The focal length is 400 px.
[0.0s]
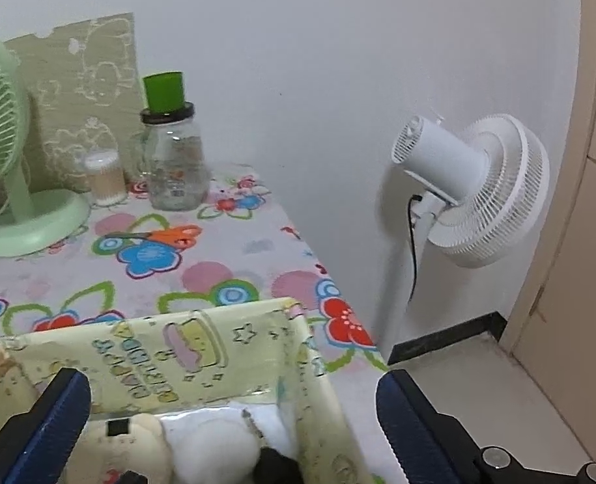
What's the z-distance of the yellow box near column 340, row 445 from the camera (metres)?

~0.164 m

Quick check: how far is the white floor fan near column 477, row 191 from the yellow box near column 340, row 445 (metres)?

~0.579 m

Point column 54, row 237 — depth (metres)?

~0.467 m

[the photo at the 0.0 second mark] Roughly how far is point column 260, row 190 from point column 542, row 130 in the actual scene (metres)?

~0.807 m

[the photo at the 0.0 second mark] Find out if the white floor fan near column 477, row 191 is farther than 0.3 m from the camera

yes

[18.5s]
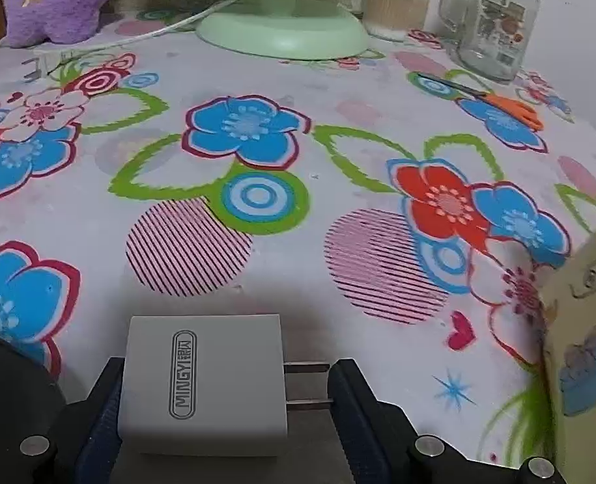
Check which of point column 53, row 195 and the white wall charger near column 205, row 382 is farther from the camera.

point column 53, row 195

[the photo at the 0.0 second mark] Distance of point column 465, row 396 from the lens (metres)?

~1.124 m

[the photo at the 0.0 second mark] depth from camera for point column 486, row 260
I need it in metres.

~0.633 m

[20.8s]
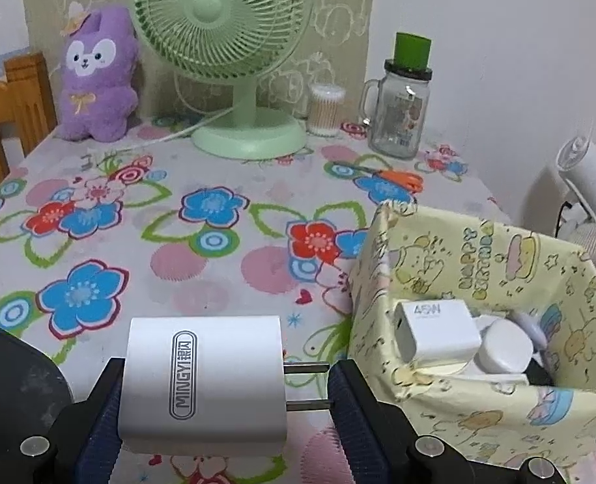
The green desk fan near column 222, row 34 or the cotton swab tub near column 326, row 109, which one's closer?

the green desk fan

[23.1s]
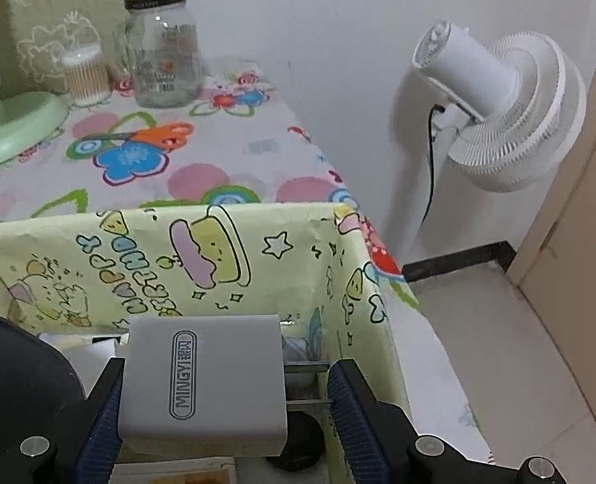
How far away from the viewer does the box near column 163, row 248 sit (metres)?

~0.173 m

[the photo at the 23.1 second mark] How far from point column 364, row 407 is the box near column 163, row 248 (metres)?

~0.118 m

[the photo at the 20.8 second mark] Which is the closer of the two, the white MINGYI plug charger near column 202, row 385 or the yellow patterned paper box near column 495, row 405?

the white MINGYI plug charger

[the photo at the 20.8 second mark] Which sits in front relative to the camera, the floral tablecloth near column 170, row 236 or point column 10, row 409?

point column 10, row 409

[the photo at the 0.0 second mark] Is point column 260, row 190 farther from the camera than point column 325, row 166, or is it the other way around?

point column 325, row 166

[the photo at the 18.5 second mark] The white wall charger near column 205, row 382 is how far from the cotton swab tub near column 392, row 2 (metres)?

~0.427 m

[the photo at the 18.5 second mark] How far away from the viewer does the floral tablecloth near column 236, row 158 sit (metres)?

~0.213 m

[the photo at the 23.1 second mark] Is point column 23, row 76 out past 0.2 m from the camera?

yes

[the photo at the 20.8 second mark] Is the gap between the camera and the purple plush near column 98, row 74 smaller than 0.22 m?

no

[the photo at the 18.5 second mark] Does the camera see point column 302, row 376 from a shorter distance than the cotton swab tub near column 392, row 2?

yes

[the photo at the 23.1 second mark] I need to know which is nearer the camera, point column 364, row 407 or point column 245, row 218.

point column 364, row 407

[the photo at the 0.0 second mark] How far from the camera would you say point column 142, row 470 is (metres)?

~0.210 m

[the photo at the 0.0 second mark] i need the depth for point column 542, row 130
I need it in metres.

~0.898 m

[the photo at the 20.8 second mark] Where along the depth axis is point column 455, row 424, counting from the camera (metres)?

~0.182 m

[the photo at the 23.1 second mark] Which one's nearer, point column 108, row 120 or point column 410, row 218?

point column 108, row 120

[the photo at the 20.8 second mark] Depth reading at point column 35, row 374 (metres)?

~0.100 m

